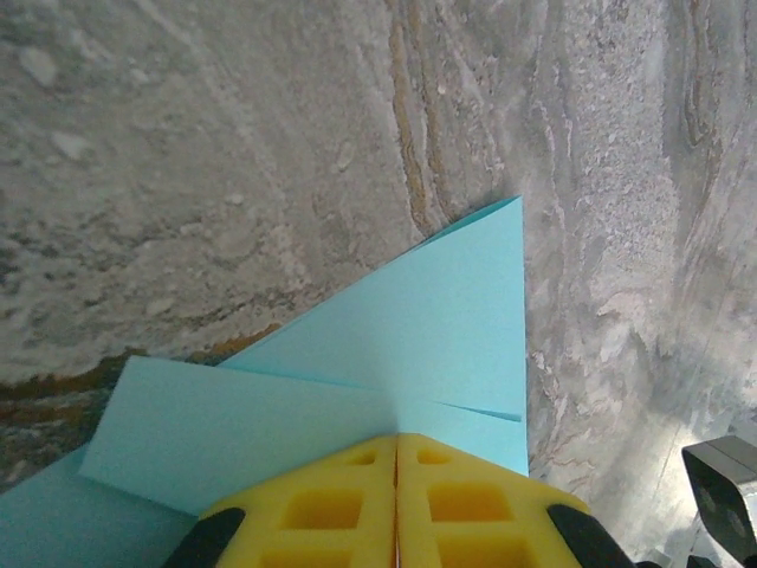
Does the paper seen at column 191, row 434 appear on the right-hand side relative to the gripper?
No
